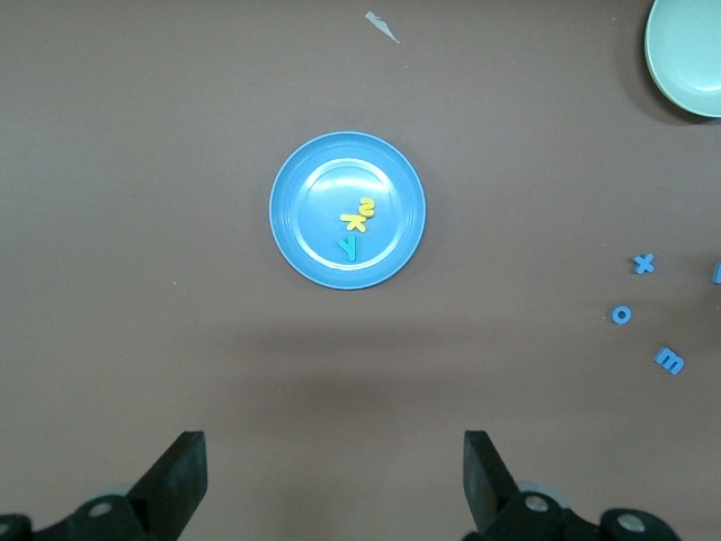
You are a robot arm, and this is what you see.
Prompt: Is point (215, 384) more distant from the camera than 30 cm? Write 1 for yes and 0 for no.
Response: 1

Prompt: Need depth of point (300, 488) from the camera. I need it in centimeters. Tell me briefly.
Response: The range from the camera to point (300, 488) is 62 cm.

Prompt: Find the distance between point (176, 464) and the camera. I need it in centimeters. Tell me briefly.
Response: The depth of point (176, 464) is 13 cm.

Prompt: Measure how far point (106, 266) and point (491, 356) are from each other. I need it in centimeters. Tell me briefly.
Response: Going straight from point (106, 266) to point (491, 356) covers 54 cm.

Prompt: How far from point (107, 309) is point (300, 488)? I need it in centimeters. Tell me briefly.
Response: The real-world distance between point (300, 488) and point (107, 309) is approximately 36 cm.

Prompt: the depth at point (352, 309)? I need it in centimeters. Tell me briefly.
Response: Point (352, 309) is at a depth of 59 cm.

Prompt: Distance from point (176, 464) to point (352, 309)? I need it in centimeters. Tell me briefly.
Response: Measured in 3D, the distance from point (352, 309) to point (176, 464) is 47 cm.

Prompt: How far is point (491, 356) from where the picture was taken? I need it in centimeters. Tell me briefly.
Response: Point (491, 356) has a depth from the camera of 60 cm.

